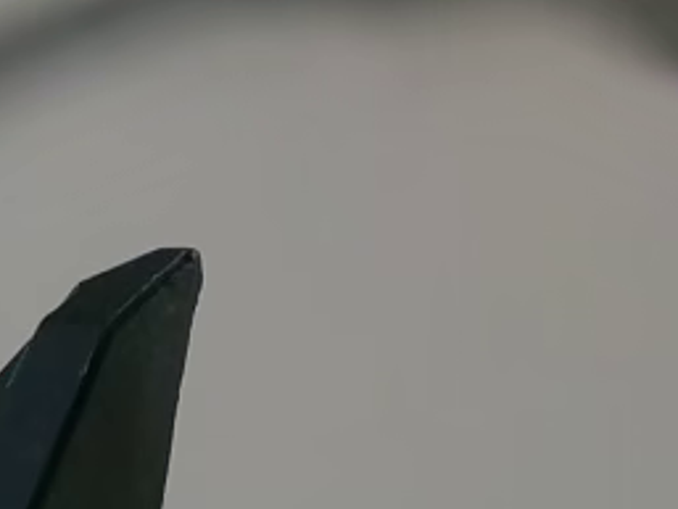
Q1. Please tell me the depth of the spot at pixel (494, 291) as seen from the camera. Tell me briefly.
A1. From where the picture was taken, the spot at pixel (494, 291) is about 0.257m away.

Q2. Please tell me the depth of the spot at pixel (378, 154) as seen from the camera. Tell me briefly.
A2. From where the picture was taken, the spot at pixel (378, 154) is about 0.308m away.

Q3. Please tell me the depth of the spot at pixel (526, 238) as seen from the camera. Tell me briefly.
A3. From where the picture was taken, the spot at pixel (526, 238) is about 0.272m away.

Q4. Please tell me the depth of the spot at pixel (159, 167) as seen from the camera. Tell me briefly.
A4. From where the picture was taken, the spot at pixel (159, 167) is about 0.314m away.

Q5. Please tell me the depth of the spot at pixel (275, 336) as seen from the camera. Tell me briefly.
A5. From where the picture was taken, the spot at pixel (275, 336) is about 0.252m away.

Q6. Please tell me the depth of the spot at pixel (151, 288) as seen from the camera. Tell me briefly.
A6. From where the picture was taken, the spot at pixel (151, 288) is about 0.108m away.

